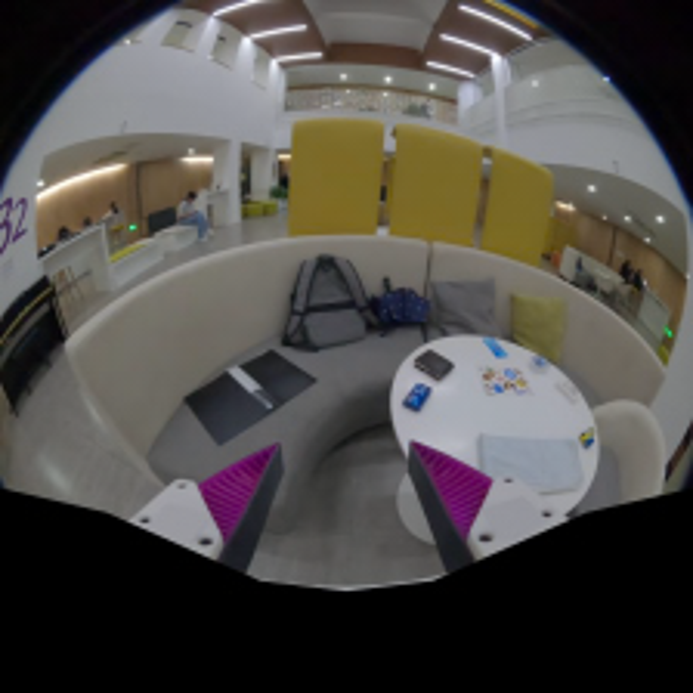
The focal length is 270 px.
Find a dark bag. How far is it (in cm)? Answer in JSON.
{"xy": [323, 304], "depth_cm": 134.9}
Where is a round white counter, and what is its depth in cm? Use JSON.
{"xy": [465, 413], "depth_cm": 71.9}
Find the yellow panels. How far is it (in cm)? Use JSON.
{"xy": [425, 187], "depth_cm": 137.1}
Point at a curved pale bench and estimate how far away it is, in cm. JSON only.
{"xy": [187, 326], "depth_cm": 93.7}
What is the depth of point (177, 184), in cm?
552.0
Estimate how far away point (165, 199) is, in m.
5.341
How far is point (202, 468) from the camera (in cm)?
73.0
